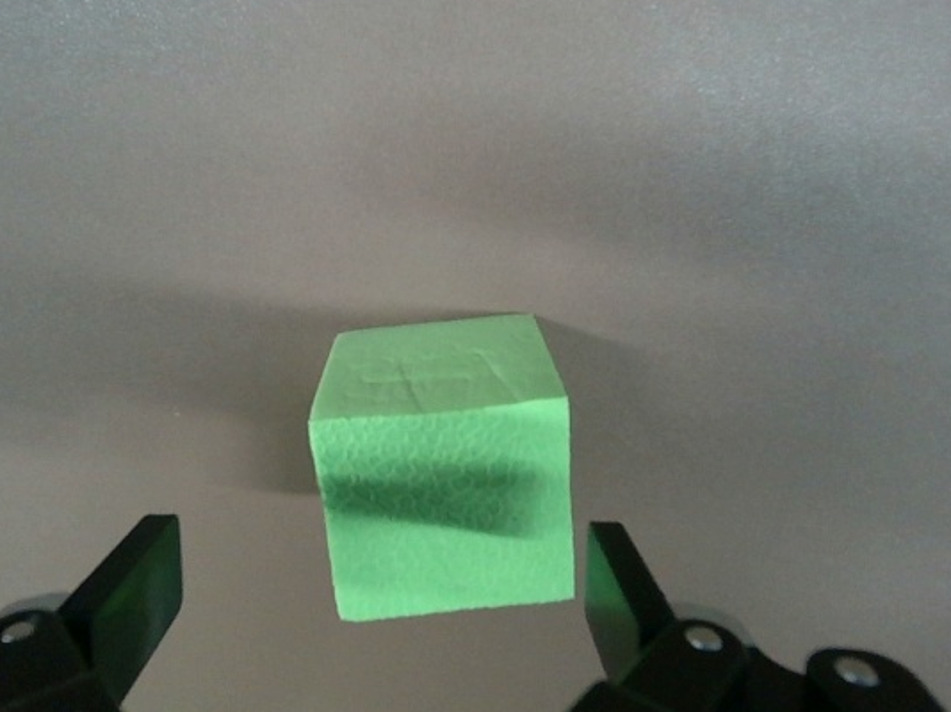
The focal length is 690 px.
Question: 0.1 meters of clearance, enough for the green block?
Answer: Yes.

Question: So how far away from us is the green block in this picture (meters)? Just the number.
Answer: 0.157

